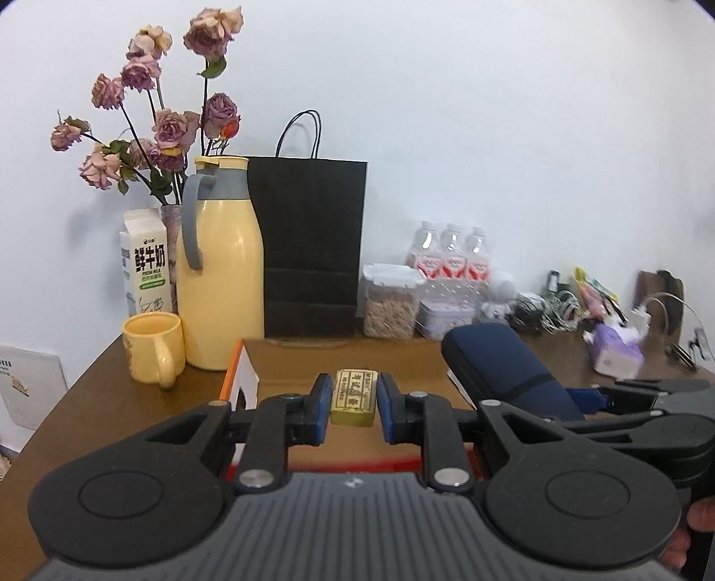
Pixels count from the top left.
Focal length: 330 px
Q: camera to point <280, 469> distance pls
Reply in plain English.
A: 63 mm or so.
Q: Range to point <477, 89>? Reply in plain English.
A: It's roughly 640 mm from the lens.
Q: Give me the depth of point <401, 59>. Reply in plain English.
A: 596 mm from the camera.
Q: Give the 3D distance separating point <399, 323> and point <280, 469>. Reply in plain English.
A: 575 mm
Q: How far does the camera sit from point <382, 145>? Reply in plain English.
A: Its depth is about 654 mm.
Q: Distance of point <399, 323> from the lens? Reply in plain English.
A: Point <399, 323> sits about 629 mm away.
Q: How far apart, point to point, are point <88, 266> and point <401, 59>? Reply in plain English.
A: It's about 870 mm.
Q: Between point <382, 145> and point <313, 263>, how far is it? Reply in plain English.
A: My estimate is 299 mm.
